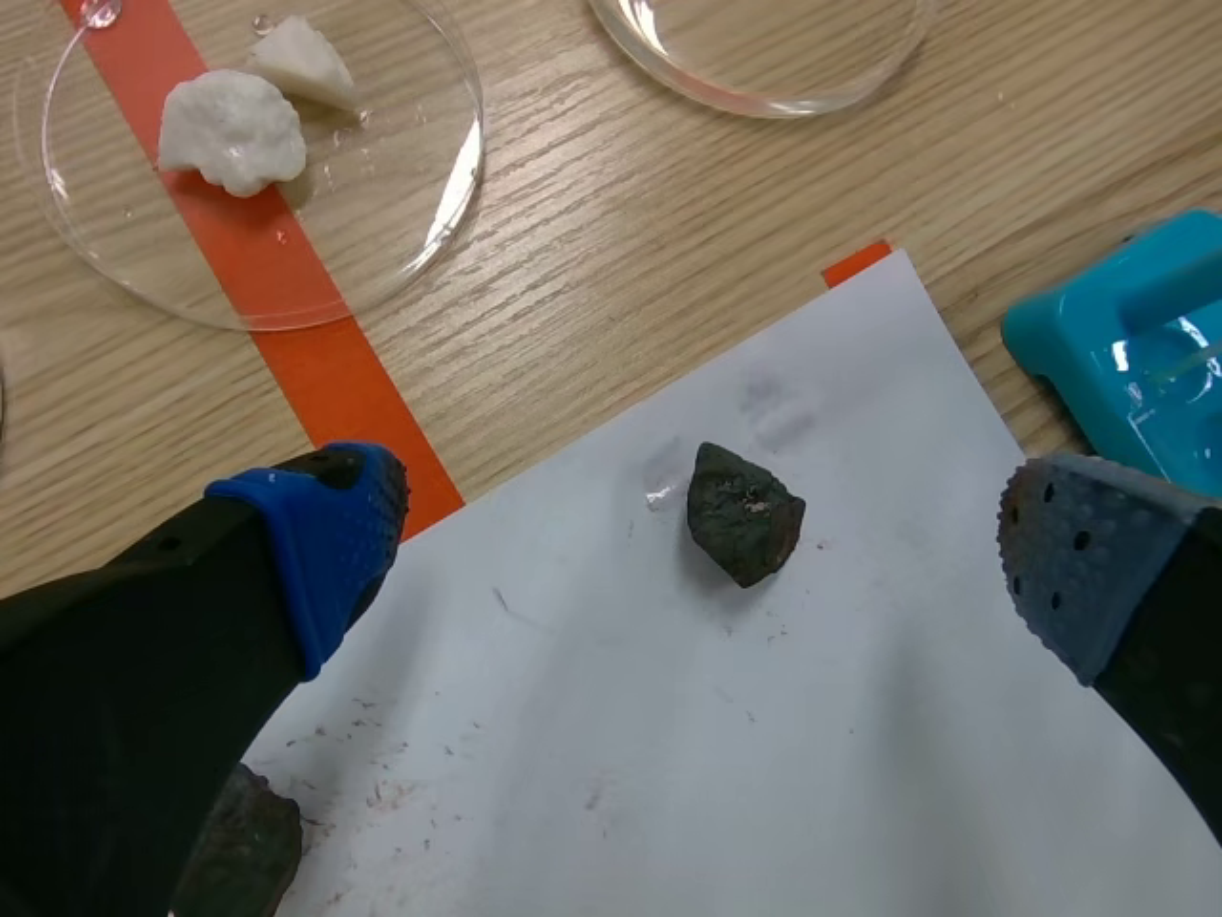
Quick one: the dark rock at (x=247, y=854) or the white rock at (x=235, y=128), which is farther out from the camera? the white rock
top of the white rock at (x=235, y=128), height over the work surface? 15 mm
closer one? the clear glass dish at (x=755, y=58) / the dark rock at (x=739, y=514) the dark rock
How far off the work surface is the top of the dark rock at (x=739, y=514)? 17 mm
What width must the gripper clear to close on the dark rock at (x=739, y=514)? 24 mm
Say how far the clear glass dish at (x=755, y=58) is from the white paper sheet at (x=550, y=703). 156 mm
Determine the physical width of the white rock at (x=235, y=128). 26 mm
